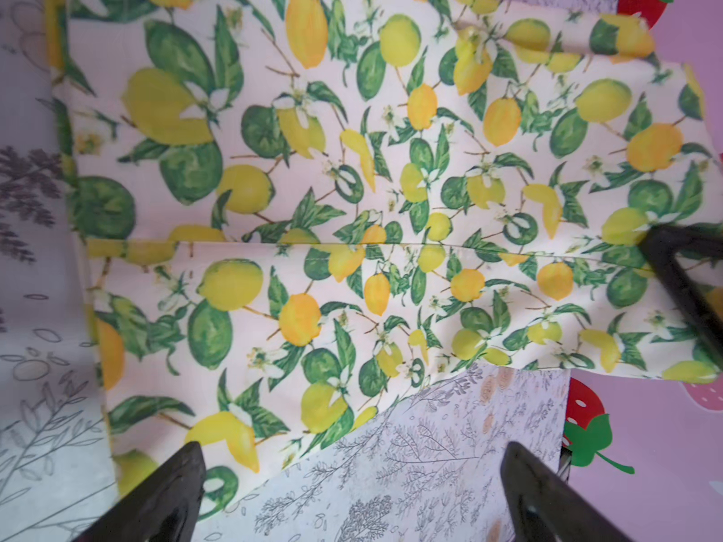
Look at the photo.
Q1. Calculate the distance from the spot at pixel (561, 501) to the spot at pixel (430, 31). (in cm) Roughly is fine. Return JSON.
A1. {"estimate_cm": 20}

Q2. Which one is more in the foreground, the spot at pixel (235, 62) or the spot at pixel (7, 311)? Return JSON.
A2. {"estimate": "spot at pixel (7, 311)"}

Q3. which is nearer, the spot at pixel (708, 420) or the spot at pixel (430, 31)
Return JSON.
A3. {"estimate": "spot at pixel (430, 31)"}

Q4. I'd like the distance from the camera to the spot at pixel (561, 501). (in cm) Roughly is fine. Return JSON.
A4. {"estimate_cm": 7}

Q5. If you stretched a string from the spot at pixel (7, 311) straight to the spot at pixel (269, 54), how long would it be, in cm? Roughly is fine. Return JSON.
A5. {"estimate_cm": 12}

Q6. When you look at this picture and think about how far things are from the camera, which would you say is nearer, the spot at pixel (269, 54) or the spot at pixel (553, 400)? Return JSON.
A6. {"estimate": "spot at pixel (269, 54)"}

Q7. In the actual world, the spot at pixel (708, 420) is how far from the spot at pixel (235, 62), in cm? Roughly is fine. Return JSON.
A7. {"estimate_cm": 67}

